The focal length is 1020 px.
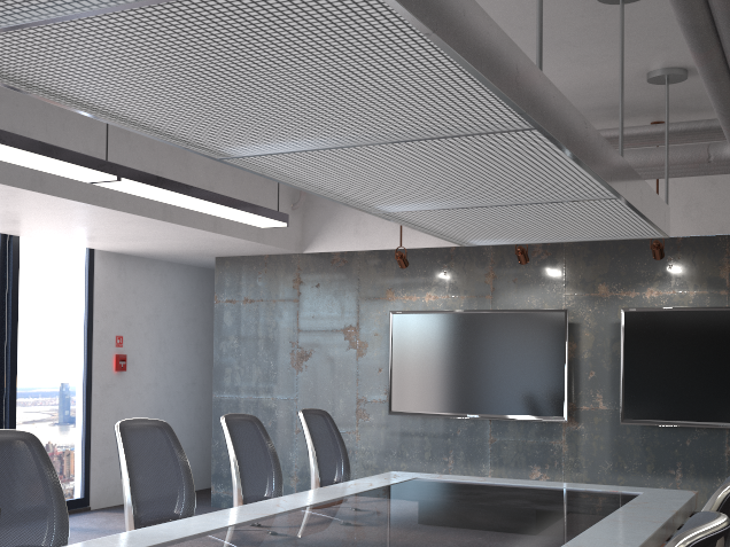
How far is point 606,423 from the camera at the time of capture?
340 inches

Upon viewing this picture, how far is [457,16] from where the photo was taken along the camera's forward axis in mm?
2818

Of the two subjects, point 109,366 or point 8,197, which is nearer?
point 8,197

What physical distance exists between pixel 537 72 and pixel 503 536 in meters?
1.89

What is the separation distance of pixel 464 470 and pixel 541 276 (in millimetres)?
1845

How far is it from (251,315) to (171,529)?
5.97m

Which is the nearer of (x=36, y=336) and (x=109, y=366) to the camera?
(x=36, y=336)

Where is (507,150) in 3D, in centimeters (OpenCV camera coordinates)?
(57, -49, 415)

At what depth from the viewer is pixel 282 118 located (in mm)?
3614

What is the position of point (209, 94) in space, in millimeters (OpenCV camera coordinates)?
(-502, -576, 3294)

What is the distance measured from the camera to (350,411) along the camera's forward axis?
31.4 ft

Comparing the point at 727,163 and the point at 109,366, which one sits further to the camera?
the point at 109,366

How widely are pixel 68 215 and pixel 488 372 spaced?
12.5 ft

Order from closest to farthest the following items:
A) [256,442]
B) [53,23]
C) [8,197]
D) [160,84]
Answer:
[53,23]
[160,84]
[256,442]
[8,197]

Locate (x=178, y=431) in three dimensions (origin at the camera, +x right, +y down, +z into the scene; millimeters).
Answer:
(-2068, 1756, 11103)

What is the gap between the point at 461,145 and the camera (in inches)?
159

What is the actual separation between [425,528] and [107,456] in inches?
247

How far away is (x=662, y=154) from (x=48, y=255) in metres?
5.49

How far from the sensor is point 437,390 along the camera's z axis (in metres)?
9.11

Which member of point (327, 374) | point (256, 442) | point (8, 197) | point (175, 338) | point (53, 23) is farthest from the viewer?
point (175, 338)

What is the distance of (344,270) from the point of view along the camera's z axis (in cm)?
973

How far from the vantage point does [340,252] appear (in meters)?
9.76

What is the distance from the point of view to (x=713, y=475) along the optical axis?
8.26 metres
